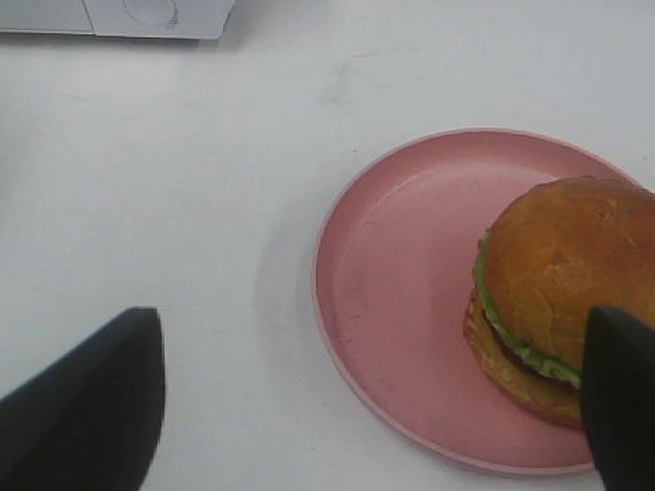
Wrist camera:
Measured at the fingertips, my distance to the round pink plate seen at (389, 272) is 11 inches.
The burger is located 8 inches from the end effector's fingertips.
